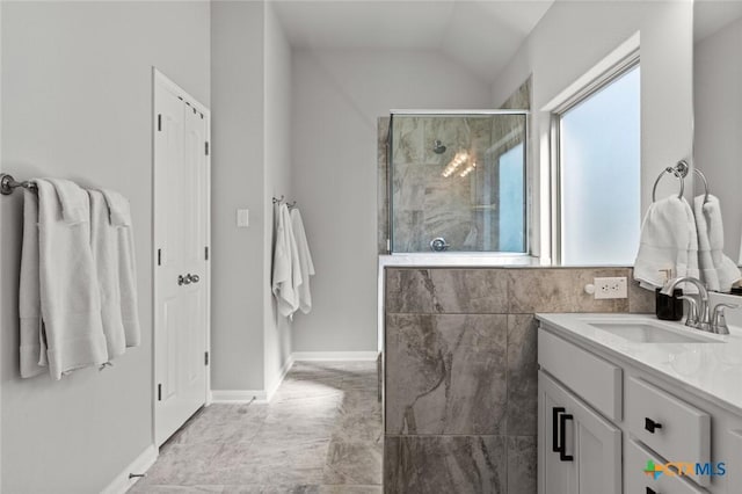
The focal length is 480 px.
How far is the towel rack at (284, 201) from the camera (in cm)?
394.7
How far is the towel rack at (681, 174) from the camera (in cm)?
185.4
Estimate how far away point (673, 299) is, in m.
1.740
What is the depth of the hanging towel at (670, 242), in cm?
177.5
